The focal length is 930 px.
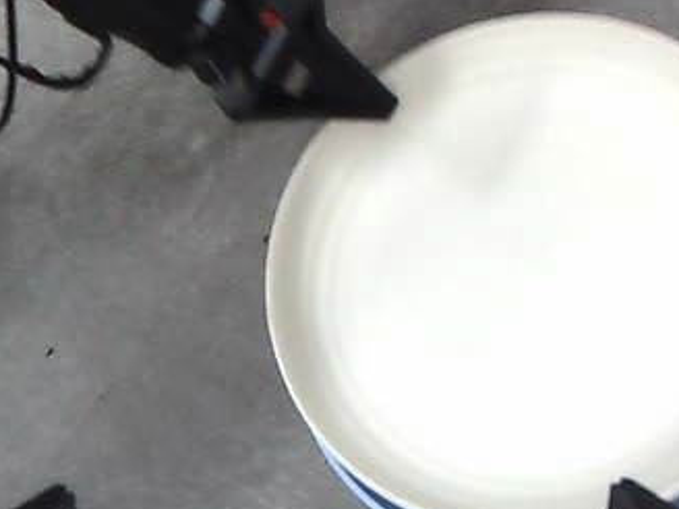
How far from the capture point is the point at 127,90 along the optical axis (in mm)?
538

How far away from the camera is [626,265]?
370 millimetres

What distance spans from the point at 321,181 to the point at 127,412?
144 mm

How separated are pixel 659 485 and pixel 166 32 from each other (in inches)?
9.35

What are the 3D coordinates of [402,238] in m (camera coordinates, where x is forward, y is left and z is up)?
(0.400, -0.027, 0.007)

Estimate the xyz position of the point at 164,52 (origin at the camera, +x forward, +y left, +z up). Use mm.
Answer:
(345, 64, 74)

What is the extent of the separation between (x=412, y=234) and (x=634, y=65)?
0.113 meters

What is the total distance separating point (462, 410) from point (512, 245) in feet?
0.236

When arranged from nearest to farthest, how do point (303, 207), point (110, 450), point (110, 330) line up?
point (303, 207) → point (110, 450) → point (110, 330)

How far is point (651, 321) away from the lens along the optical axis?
1.179ft

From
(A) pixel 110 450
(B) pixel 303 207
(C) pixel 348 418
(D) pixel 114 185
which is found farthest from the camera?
(D) pixel 114 185

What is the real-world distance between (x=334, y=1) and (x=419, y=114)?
152mm

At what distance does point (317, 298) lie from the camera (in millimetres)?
395

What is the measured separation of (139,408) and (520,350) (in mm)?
181

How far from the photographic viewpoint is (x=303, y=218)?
397 mm

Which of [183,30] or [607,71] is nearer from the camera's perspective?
[183,30]

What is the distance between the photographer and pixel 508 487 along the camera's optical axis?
0.347 m

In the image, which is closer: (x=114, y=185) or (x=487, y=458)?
(x=487, y=458)

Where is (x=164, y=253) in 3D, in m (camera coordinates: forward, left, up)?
(0.472, 0.089, 0.000)

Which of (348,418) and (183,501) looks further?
(183,501)

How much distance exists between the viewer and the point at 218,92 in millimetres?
356

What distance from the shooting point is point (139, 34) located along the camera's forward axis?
33.8 cm

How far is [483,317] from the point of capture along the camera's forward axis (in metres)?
0.377
